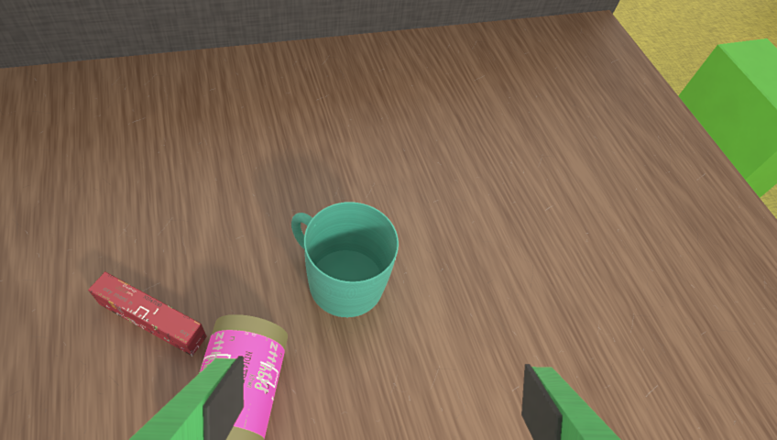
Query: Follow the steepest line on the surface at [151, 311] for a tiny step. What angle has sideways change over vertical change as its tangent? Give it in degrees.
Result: 90°.
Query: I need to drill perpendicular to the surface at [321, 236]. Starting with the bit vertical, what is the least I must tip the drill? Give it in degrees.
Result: 87°.
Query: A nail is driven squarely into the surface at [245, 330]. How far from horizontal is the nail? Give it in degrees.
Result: 89°.
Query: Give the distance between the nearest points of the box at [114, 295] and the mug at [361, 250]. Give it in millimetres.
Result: 110 millimeters.
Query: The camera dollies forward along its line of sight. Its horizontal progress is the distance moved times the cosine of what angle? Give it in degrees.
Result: 56°.
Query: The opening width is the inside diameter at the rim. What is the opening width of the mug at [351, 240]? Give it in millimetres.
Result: 88 millimeters.
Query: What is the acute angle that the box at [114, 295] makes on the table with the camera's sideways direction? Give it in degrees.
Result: 26°.
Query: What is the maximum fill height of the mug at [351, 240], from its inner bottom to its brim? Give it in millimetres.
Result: 87 millimeters.
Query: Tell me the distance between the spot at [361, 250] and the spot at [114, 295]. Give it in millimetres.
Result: 253 millimeters.
